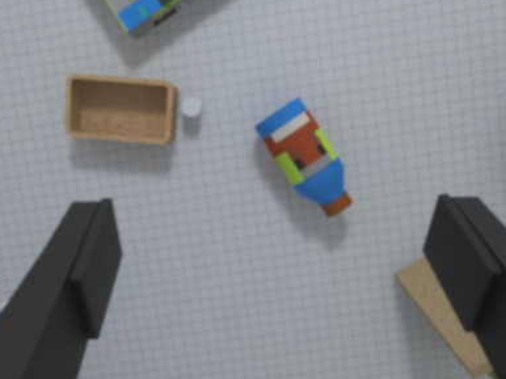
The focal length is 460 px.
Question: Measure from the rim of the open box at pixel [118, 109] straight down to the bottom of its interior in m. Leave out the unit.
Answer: 0.027

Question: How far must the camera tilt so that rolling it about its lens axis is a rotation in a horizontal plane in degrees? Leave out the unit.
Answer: 6

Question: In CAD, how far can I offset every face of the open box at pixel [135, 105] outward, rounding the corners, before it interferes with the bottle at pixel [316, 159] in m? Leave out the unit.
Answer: 0.081

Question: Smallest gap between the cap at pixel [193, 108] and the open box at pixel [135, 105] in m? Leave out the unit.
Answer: 0.007

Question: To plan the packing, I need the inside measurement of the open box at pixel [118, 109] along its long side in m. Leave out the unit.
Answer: 0.096

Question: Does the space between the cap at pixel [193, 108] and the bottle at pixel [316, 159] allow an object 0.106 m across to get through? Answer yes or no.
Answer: no

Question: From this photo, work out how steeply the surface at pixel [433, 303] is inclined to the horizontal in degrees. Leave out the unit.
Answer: 69

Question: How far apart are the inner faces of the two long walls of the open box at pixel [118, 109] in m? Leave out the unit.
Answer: 0.052

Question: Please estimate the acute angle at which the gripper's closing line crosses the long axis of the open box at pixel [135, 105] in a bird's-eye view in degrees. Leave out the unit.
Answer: 5

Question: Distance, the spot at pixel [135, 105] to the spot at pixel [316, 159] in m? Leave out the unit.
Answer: 0.196

